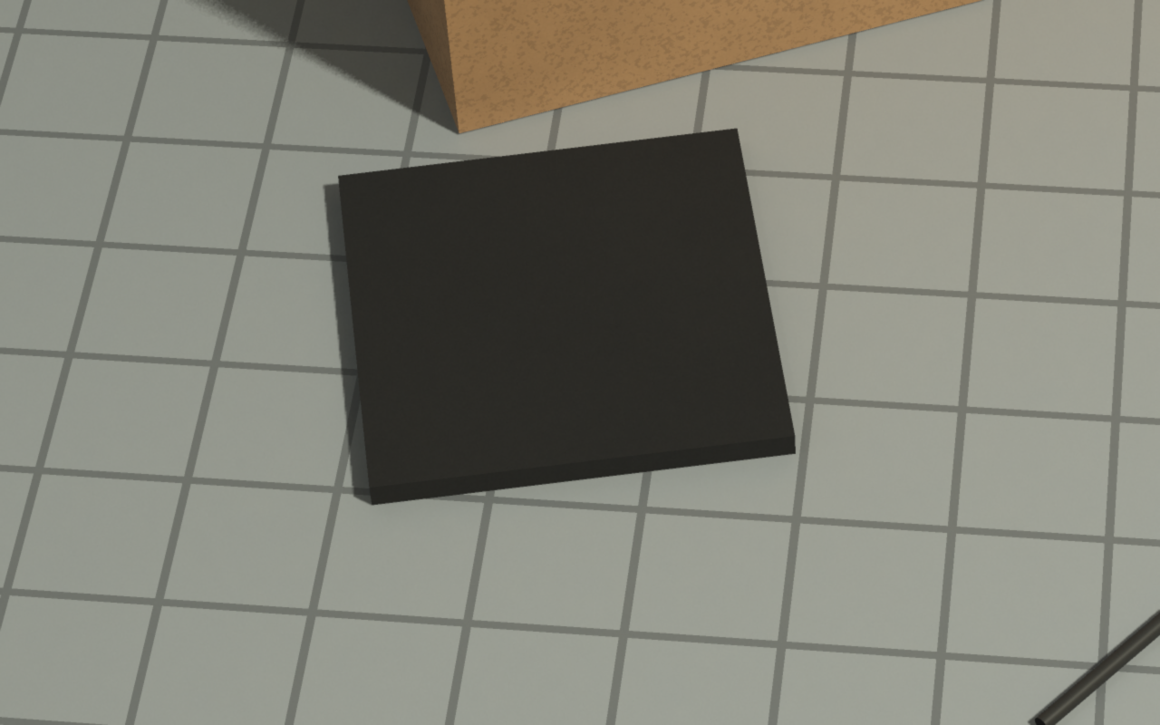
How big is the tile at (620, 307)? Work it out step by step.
True size ≈ 10.6 cm
Edge pixels: (355, 340), (767, 290)
Apparent size = √((767 - 355)² + (340 - 290)²) = 415 px
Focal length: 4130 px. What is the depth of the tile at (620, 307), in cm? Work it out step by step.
Depth = focal length · true size / apparent size = 4130 · 10.6 / 415 = 105.5 cm
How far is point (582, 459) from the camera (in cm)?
102.5
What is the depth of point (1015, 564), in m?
1.006
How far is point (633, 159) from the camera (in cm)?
109.0
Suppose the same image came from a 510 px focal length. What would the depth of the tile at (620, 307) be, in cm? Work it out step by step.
Depth = focal length · true size / apparent size = 510 · 10.6 / 415 = 13.0 cm
